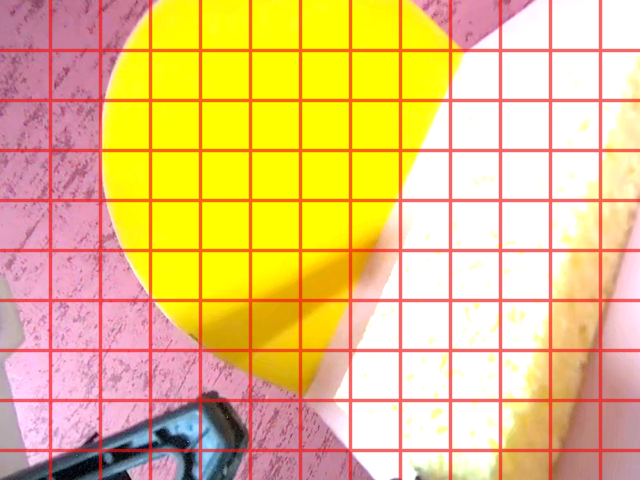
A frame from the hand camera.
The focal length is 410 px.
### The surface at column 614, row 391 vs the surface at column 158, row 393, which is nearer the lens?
surface at column 614, row 391

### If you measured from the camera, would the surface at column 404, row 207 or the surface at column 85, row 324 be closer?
surface at column 404, row 207

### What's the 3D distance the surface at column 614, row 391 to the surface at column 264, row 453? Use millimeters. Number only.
568

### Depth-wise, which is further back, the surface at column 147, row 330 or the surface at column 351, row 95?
surface at column 147, row 330

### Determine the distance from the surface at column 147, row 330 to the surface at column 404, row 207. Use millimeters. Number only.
425

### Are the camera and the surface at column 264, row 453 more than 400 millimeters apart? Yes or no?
yes

